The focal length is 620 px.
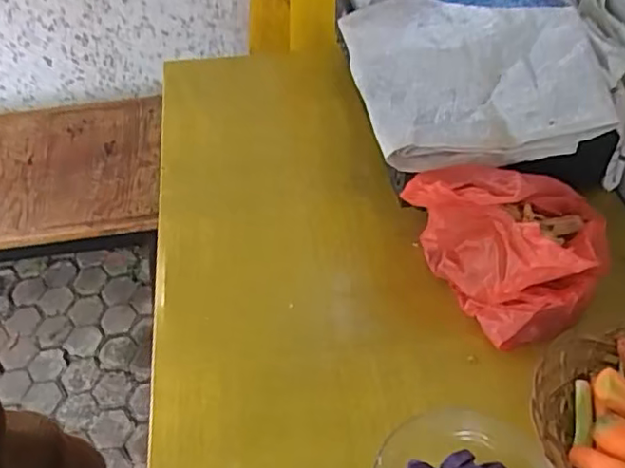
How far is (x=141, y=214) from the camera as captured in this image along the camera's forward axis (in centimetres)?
119.2

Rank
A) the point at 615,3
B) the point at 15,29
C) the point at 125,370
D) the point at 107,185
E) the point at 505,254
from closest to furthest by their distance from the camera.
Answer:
the point at 505,254 < the point at 615,3 < the point at 107,185 < the point at 15,29 < the point at 125,370

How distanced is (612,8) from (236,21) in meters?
0.83

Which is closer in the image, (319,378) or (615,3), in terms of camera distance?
(319,378)

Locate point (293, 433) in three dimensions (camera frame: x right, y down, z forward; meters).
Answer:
(-0.019, 0.196, 0.597)

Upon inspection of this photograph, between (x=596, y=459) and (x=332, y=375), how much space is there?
256 millimetres

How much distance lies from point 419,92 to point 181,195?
330mm

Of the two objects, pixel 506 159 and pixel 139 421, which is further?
pixel 139 421

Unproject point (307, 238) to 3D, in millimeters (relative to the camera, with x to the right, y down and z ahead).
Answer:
(-7, 7, 790)

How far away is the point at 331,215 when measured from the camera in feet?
2.65

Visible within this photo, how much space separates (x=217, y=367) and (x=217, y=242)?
17.6 cm

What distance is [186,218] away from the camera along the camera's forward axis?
0.78 metres

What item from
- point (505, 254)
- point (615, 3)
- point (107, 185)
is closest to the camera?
point (505, 254)

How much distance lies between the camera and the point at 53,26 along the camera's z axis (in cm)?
136.7

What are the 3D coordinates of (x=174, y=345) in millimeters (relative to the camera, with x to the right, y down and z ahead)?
(-153, 123, 674)

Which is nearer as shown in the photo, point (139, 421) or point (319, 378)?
point (319, 378)

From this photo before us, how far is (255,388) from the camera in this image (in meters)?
0.63

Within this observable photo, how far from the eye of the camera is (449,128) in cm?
69.9

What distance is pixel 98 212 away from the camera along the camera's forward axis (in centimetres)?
118.9

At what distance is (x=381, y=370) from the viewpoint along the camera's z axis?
0.65 meters

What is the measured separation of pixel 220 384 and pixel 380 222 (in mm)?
299

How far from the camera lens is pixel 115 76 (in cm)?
147.4

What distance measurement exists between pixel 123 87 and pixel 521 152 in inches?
42.52
